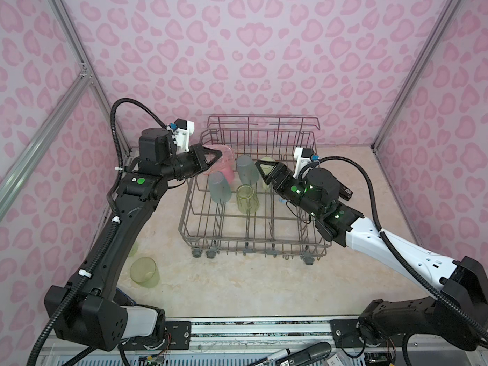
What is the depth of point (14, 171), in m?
0.64
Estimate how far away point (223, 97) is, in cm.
106.2
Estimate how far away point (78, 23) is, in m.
0.85
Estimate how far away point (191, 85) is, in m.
1.02
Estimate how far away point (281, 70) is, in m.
0.98
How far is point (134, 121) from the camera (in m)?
1.15
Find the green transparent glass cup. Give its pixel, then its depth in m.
(248, 203), 0.995 m
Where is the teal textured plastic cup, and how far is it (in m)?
(248, 173), 1.011 m
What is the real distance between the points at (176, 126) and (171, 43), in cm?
41.4
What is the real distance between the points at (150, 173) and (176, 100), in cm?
59.2
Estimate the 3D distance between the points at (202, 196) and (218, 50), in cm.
54.2
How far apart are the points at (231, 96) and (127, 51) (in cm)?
40.7
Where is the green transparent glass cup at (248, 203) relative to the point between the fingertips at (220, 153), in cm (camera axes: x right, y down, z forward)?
8.6, 17.3, 27.6
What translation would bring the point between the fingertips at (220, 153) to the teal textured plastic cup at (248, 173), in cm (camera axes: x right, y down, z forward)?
8.7, 5.7, 29.3
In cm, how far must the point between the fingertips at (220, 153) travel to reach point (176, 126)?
14.0
